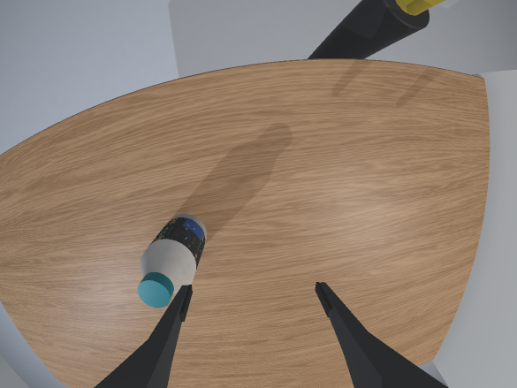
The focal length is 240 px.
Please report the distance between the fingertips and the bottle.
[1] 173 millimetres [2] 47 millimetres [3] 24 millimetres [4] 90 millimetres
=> 4
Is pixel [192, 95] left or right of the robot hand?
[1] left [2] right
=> 1
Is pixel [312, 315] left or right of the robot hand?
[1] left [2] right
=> 2
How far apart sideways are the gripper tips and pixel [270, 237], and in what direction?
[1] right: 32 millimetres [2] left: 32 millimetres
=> 1
